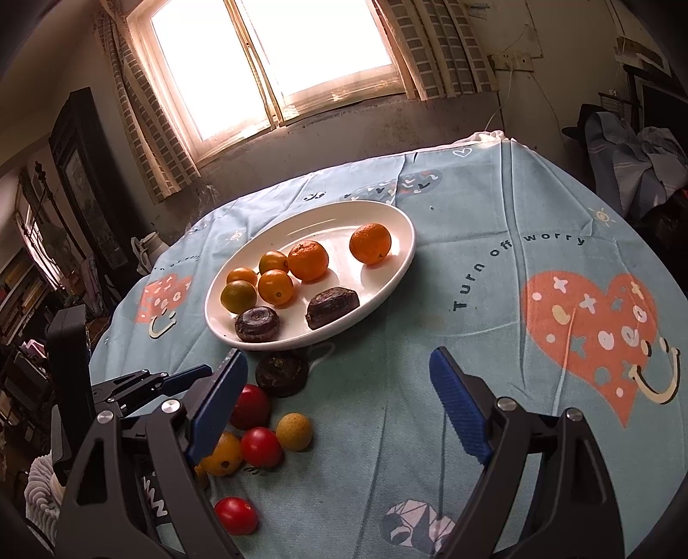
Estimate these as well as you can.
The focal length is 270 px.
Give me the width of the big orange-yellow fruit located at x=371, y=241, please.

44 millimetres.

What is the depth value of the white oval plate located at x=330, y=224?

370 millimetres.

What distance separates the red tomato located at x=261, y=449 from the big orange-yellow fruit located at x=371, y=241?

208 millimetres.

